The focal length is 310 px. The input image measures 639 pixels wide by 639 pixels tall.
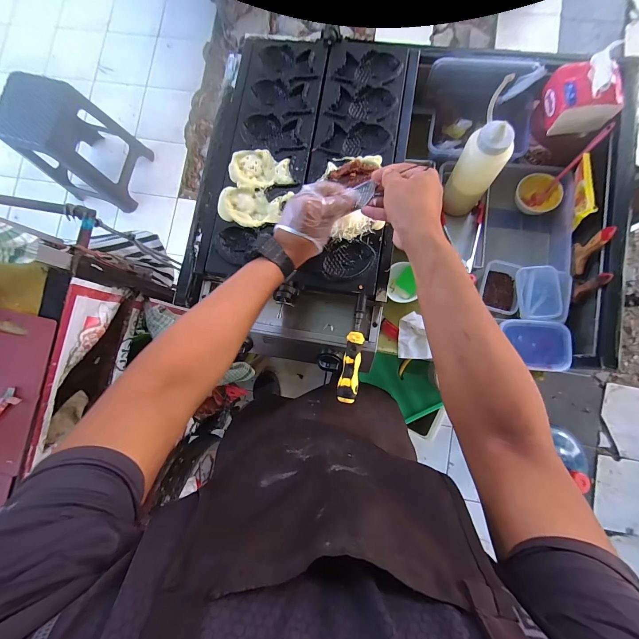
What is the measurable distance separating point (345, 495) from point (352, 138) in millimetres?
593

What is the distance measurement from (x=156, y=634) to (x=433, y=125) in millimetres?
861

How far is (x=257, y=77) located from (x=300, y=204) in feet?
1.24

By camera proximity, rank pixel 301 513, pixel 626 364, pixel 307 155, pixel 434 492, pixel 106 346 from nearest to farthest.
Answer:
1. pixel 301 513
2. pixel 434 492
3. pixel 307 155
4. pixel 106 346
5. pixel 626 364

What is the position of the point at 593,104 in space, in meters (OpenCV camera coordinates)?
(0.494, -0.388, 0.558)

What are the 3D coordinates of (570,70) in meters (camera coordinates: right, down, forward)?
(0.461, -0.457, 0.567)

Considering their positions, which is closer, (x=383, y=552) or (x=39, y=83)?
(x=383, y=552)

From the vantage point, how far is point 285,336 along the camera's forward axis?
61.8 cm

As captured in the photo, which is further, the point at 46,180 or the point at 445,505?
the point at 46,180

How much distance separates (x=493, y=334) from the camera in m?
0.34

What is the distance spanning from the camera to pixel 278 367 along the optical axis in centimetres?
141.1

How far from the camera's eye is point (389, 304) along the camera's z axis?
2.363 feet

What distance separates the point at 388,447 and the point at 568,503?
0.28 m

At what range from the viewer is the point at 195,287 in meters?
0.61

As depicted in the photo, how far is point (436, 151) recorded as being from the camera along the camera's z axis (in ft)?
2.27

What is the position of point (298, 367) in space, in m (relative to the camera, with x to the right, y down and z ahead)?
(-0.095, 0.216, 1.401)

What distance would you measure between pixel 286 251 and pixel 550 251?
2.081 feet

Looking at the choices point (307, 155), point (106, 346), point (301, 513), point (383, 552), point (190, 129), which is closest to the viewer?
point (383, 552)

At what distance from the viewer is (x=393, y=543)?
21.2 cm

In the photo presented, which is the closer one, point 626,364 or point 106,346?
point 106,346

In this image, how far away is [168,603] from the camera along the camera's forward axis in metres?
0.17

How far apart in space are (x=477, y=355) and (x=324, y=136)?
491 mm

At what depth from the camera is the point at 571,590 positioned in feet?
0.66
